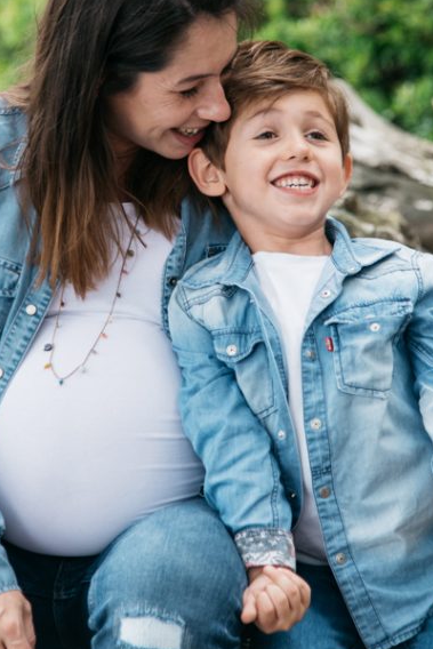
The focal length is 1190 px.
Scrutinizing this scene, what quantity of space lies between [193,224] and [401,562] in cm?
77

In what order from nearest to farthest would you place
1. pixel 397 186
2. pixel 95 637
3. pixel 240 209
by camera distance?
pixel 95 637
pixel 240 209
pixel 397 186

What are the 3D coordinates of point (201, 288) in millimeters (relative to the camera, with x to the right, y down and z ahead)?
(-28, -68, 2252)

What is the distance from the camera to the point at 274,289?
7.46 ft

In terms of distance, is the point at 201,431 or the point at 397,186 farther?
the point at 397,186

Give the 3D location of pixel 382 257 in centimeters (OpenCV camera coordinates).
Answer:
(31, -13, 225)

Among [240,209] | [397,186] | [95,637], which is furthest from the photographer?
[397,186]

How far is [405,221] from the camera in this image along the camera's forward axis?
4187 mm

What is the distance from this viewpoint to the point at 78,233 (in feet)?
7.39

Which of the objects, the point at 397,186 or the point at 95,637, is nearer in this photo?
the point at 95,637

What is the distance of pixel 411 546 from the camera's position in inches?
82.9

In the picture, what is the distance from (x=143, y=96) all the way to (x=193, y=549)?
0.87 m

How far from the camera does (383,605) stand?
207 centimetres

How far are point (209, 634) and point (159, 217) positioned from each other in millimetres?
853

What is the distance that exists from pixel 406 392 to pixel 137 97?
0.76 meters

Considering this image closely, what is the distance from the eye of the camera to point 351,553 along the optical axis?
6.84 ft

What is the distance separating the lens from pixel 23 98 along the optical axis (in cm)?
238

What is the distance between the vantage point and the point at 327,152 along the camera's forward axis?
89.6 inches

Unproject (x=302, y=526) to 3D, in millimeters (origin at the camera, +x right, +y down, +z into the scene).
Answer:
(153, 359, 2172)

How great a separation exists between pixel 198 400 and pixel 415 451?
39 centimetres

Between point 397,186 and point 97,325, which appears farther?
point 397,186

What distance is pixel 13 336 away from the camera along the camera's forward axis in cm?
225

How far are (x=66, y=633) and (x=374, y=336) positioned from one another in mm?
768
